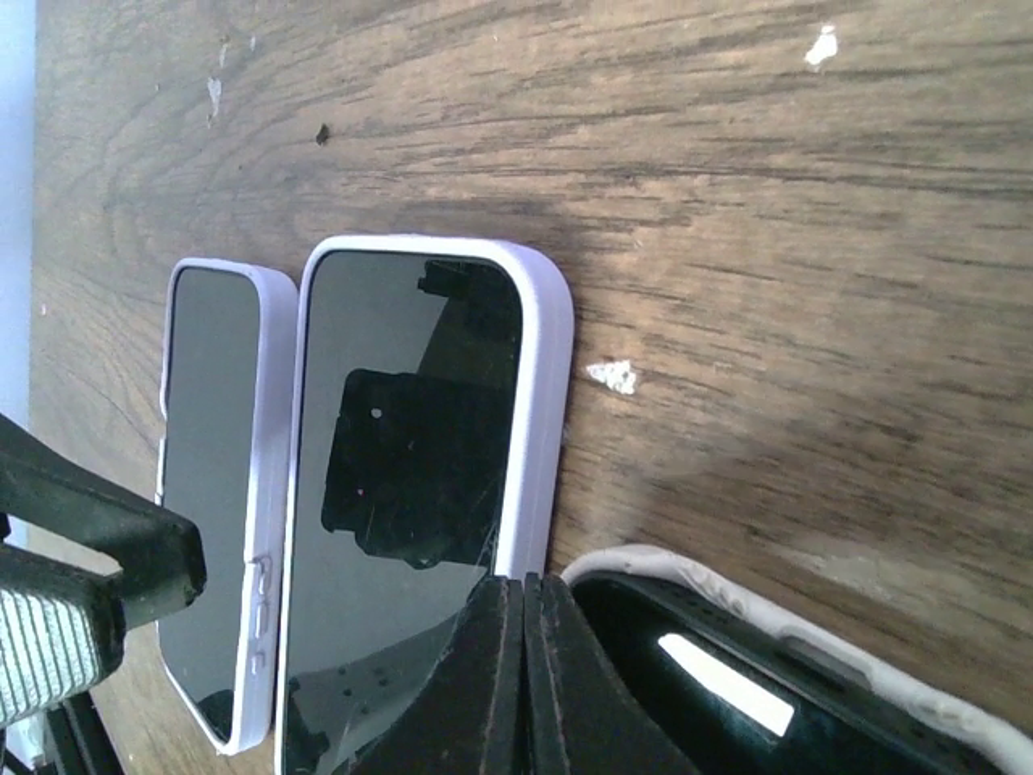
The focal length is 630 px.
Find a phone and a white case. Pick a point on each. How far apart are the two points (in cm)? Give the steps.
Phone: at (231, 315), depth ≈ 18.4 cm
White case: at (278, 294), depth ≈ 17.1 cm
Gap across the image ≈ 1.9 cm
Depth gap = 18.4 - 17.1 = 1.3 cm
Distance = √(gap across the image² + depth gap²) = √(1.9² + 1.3²) = 2.3 cm
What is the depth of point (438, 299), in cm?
11.6
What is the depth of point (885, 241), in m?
0.08
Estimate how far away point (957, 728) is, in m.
0.07
